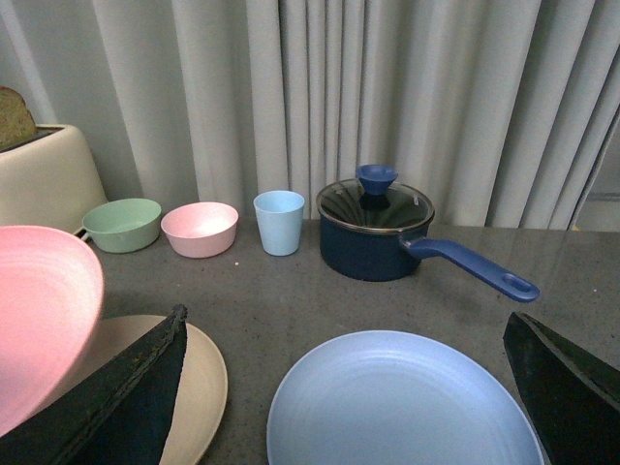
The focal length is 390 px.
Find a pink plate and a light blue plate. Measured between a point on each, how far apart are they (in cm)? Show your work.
Pink plate: at (50, 271), depth ≈ 35.1 cm
Light blue plate: at (386, 397), depth ≈ 37.7 cm
Offset in the image plane ≈ 33.7 cm
Depth offset = 37.7 - 35.1 = 2.6 cm
Total distance = √(offset in the image plane² + depth offset²) = √(33.7² + 2.6²) = 33.8 cm
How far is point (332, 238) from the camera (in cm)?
56.1
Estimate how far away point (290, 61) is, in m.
0.576
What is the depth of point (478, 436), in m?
0.341
